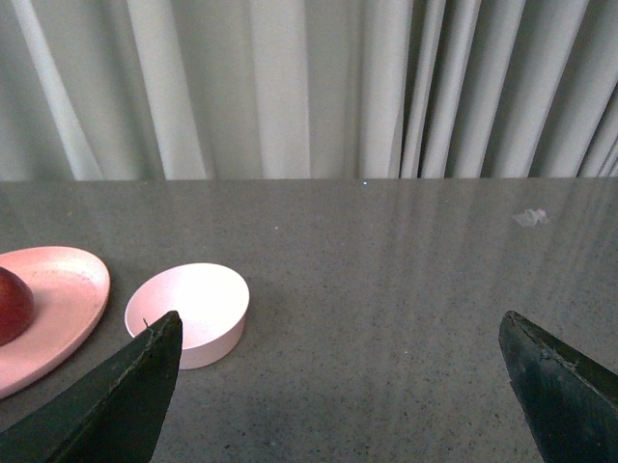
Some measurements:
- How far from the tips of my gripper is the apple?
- roughly 0.419 m
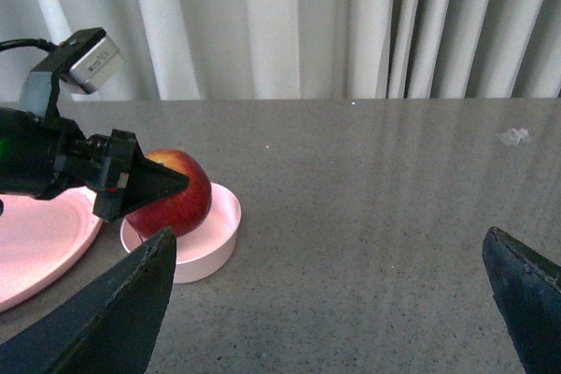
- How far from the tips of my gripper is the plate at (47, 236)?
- roughly 0.433 m
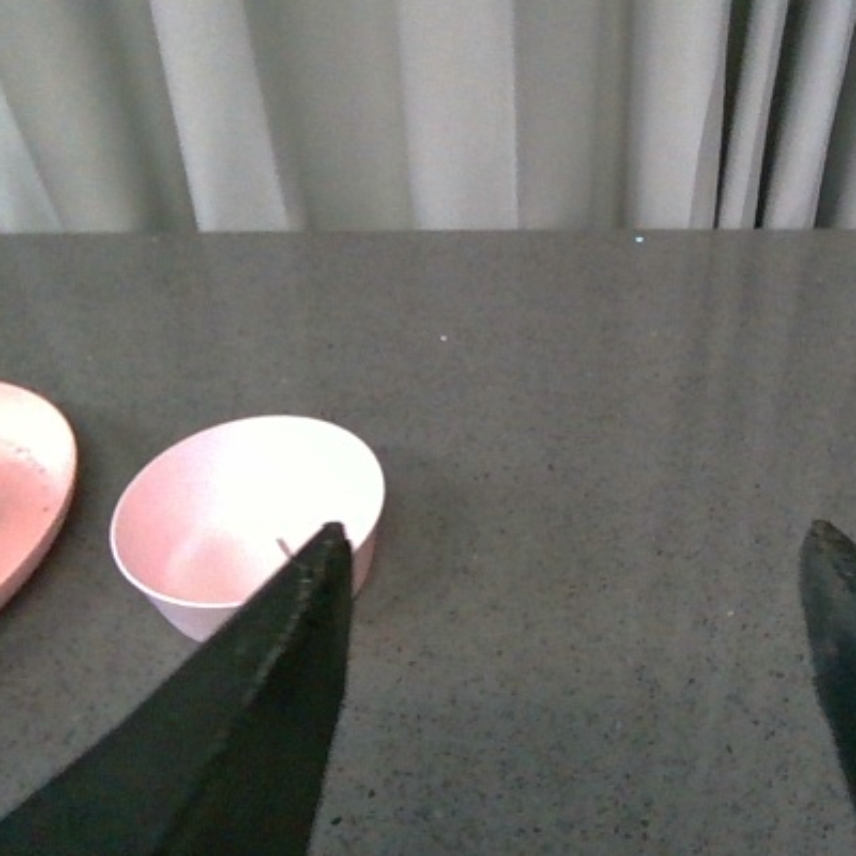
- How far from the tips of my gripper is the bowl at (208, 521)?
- roughly 0.365 m
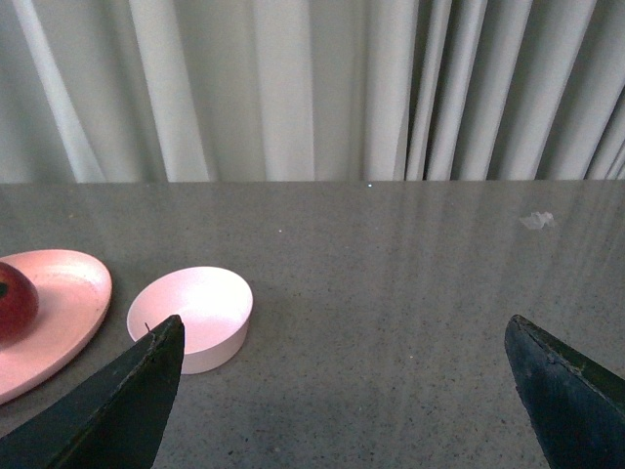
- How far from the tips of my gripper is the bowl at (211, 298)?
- roughly 0.366 m
